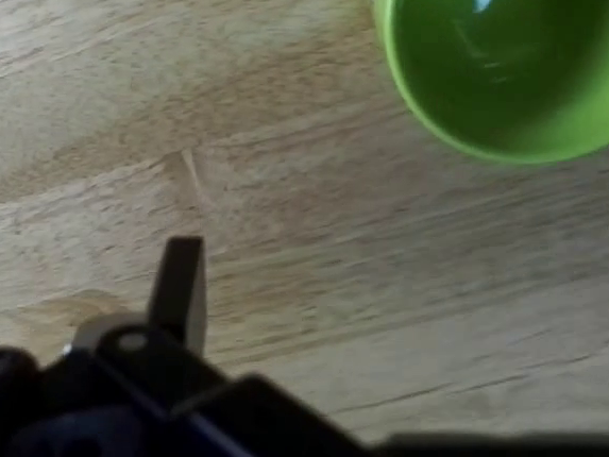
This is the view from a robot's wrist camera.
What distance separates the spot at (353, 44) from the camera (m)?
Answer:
0.302 metres.
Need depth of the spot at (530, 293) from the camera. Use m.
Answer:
0.352 metres.
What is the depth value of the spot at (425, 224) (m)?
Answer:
0.337 metres.
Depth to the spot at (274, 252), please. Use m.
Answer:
0.343 metres.
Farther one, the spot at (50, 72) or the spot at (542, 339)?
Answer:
The spot at (542, 339).
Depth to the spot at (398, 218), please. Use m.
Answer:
0.336 metres.
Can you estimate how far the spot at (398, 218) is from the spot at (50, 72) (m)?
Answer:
0.156 metres.
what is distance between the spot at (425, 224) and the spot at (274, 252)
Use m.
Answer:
0.066 metres.
